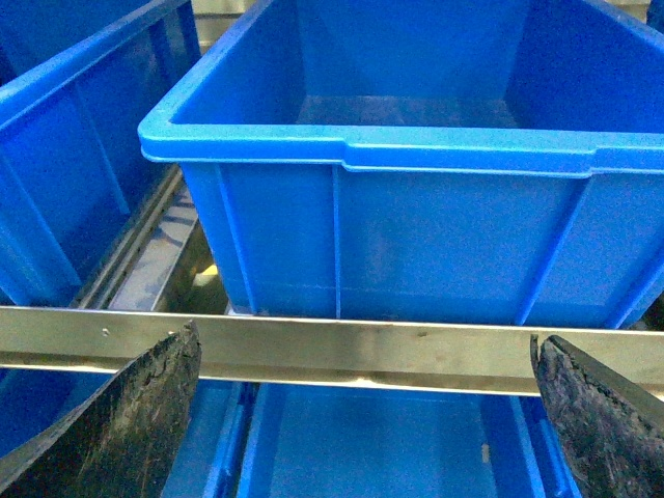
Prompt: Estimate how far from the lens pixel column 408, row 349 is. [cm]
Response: 28.8 cm

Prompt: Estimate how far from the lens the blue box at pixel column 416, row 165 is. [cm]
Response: 20.3 cm

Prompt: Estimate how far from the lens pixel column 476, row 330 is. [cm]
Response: 26.7 cm

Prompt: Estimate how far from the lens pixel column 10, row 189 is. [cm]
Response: 28.1 cm

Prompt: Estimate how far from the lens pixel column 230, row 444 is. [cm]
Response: 62.8 cm

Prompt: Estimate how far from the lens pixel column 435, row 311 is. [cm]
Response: 30.8 cm

